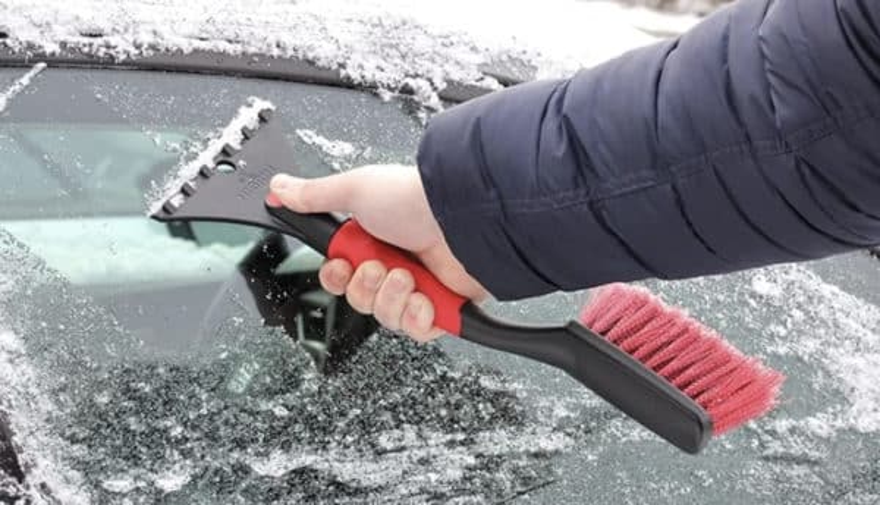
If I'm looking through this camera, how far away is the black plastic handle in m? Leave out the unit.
1.31
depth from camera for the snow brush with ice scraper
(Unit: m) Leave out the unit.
1.29
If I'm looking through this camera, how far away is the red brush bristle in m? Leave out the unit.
1.34
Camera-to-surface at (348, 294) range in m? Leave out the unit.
1.35
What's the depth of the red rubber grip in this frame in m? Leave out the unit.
1.35
